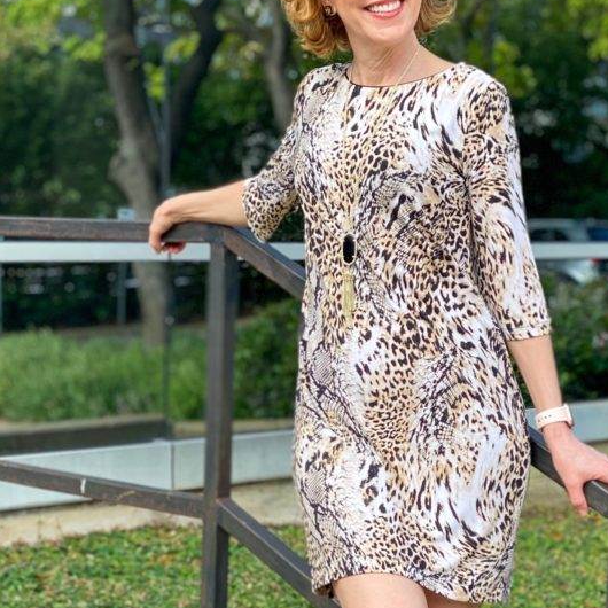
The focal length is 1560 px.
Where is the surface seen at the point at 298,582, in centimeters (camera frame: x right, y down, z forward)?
(-1, 51, 284)

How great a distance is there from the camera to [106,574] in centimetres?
499

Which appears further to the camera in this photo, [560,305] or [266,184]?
[560,305]

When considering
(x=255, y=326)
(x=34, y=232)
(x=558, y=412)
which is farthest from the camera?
(x=255, y=326)

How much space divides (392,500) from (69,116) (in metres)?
4.36

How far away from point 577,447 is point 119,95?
4494mm

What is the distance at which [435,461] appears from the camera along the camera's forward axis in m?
2.39

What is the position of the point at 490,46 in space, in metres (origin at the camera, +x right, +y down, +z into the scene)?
(0.90, -1.24, 7.55)

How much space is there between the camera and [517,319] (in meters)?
2.37

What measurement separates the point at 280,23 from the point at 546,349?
4.67 metres

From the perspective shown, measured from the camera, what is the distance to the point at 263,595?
4783mm

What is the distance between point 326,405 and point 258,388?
4.14 meters

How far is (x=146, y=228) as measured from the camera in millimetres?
3122

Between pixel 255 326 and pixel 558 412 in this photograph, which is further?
pixel 255 326

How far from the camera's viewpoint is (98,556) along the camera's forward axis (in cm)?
521

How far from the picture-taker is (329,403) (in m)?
2.47

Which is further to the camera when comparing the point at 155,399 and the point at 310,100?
the point at 155,399

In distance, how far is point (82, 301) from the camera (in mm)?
6302

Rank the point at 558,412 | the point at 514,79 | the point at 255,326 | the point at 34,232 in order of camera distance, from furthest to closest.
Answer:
the point at 514,79 > the point at 255,326 > the point at 34,232 > the point at 558,412

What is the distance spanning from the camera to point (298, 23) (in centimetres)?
263

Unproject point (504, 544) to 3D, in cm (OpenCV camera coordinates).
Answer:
(31, 38, 244)

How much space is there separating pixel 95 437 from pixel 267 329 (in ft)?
2.73

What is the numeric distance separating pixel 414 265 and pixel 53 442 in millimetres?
4023
